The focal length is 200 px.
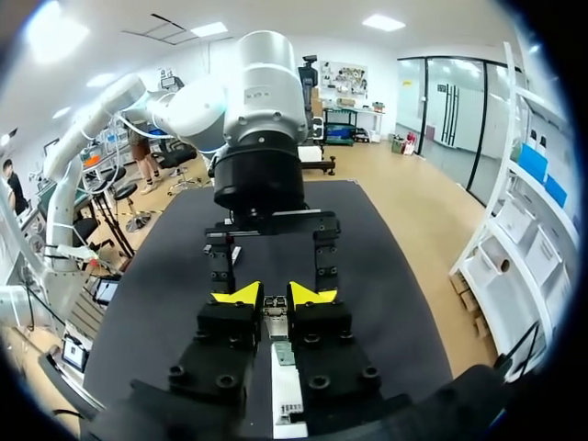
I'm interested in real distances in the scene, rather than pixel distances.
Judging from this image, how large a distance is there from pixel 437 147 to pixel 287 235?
4.041 metres

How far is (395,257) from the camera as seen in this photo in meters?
0.373

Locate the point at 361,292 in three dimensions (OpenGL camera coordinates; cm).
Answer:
(14.7, -14.6, -31.8)

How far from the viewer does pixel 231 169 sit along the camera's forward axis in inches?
5.22

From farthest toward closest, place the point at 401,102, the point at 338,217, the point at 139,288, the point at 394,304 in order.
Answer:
the point at 401,102 > the point at 338,217 > the point at 139,288 > the point at 394,304

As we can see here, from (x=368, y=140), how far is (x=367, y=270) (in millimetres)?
4168

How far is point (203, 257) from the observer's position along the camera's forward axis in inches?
16.12

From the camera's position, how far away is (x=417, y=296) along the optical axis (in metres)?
0.284

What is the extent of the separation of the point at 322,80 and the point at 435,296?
156.84 inches

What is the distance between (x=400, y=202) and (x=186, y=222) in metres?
2.077

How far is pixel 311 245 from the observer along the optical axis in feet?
1.404

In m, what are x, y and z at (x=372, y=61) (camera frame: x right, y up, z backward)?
(1.942, 3.290, -2.841)

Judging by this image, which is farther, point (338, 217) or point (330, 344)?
point (338, 217)

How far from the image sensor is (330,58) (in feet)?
9.468

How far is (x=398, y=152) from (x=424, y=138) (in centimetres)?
80.0

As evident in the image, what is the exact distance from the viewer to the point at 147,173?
2.537 meters

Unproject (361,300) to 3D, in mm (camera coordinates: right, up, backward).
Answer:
(143, -156, -304)

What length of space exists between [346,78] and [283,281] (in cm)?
427.5

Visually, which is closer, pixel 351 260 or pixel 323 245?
pixel 323 245

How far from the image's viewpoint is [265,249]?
16.72 inches

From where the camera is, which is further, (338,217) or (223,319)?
(338,217)

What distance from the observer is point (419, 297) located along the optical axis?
0.282 meters

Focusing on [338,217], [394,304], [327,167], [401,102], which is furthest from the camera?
[401,102]
